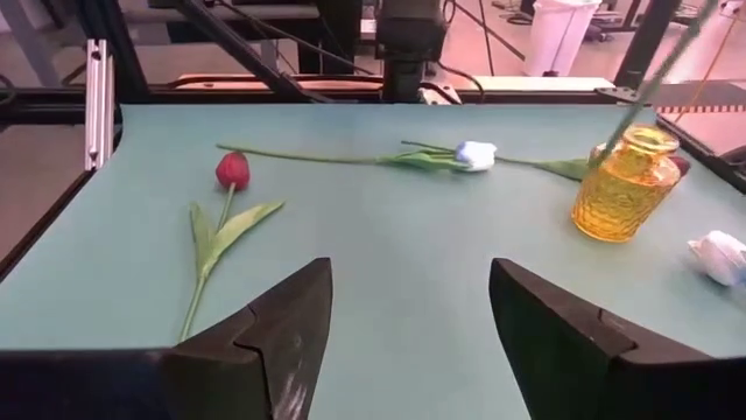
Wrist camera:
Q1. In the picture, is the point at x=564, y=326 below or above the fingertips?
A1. below

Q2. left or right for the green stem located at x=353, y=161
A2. left

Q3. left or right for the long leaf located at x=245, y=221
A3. left

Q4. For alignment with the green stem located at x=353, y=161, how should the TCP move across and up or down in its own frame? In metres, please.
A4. left: 0.041 metres / down: 0.047 metres

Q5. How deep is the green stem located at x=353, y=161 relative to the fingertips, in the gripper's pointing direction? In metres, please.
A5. 0.348 metres

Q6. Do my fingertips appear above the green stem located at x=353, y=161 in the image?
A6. no

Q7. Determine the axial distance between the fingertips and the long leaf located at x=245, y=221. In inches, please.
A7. 9.2 inches

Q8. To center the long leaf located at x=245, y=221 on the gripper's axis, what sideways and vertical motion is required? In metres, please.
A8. left: 0.136 metres / down: 0.077 metres

